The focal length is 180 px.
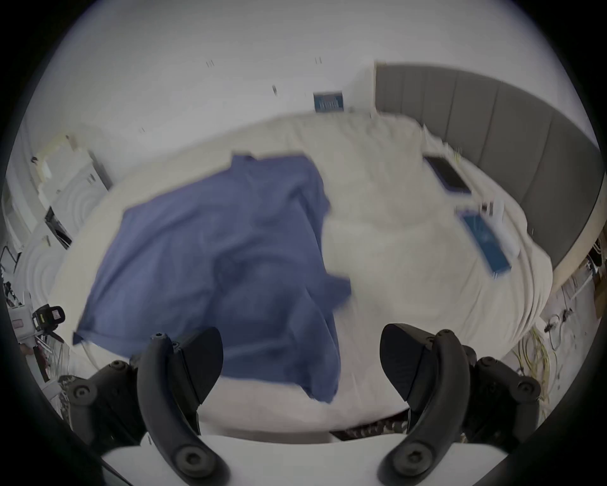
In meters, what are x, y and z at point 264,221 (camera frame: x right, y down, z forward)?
(-0.068, -0.039, 0.305)

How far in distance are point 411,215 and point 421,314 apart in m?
0.172

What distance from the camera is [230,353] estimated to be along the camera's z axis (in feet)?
0.583

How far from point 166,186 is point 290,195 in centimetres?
48.5

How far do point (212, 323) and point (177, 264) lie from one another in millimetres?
142

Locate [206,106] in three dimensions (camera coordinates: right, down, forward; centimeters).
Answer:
(-60.1, -84.2, 78.7)

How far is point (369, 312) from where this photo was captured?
0.644 feet

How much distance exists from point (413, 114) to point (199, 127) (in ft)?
3.907

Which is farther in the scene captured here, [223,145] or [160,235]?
[223,145]

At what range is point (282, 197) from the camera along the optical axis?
33.1 centimetres

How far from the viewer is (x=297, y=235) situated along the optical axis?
275 millimetres

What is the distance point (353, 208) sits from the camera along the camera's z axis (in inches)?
11.88

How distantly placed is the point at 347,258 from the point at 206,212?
30.1cm

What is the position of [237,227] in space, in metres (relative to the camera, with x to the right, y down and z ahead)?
(-0.118, -0.029, 0.307)

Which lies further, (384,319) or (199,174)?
(199,174)

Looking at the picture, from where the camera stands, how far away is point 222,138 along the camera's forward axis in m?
0.742

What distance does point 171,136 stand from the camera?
865mm

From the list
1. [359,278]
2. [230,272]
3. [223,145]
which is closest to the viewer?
[359,278]

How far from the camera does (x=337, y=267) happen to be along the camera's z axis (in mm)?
238

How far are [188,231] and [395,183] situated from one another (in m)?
0.437

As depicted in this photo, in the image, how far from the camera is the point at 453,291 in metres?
0.187

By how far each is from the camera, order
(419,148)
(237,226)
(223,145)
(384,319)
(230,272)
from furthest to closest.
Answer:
(223,145)
(419,148)
(237,226)
(230,272)
(384,319)

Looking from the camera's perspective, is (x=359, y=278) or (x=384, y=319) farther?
(x=359, y=278)
